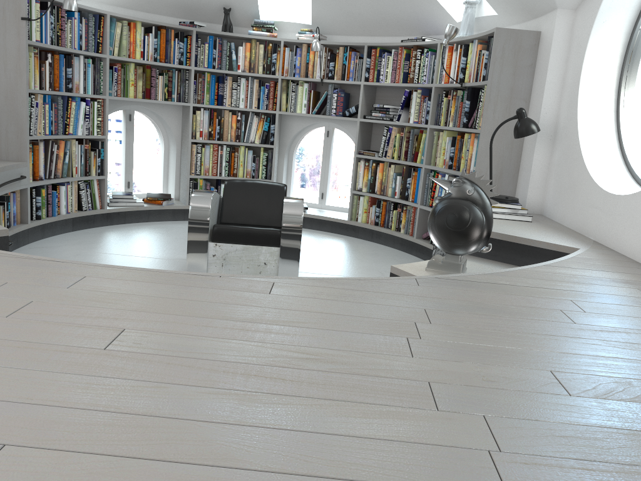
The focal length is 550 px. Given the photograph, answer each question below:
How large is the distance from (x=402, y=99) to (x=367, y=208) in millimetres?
1204

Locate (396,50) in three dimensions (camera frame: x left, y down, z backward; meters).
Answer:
(-0.77, -1.76, -5.64)

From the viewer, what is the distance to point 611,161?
3.57 metres

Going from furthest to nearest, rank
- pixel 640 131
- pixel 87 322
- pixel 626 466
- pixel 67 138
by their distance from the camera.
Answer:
pixel 640 131 > pixel 67 138 > pixel 87 322 > pixel 626 466

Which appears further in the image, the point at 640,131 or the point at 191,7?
the point at 640,131

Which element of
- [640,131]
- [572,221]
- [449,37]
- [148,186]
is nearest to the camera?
[572,221]

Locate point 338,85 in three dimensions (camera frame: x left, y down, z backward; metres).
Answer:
(-0.20, -1.53, -6.14)

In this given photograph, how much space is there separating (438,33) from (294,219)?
2.77 meters

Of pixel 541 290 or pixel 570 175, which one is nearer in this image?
pixel 541 290

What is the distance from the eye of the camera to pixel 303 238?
5831mm

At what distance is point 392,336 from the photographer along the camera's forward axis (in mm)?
1575

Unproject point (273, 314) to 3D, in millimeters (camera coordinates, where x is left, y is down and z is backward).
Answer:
(141, 271, -1655)

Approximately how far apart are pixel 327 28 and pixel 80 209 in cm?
323

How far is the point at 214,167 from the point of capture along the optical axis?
20.3 ft

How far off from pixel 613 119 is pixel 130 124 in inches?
298

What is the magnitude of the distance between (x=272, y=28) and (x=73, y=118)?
2.28 metres

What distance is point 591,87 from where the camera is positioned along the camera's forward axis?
12.3 ft

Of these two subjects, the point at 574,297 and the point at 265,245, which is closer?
the point at 574,297

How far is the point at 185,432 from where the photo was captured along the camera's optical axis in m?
1.03

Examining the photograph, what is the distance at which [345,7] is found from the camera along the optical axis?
19.0 ft

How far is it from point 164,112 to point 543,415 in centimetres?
565

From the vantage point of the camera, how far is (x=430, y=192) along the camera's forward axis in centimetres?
533

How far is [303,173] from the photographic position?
29.4 m
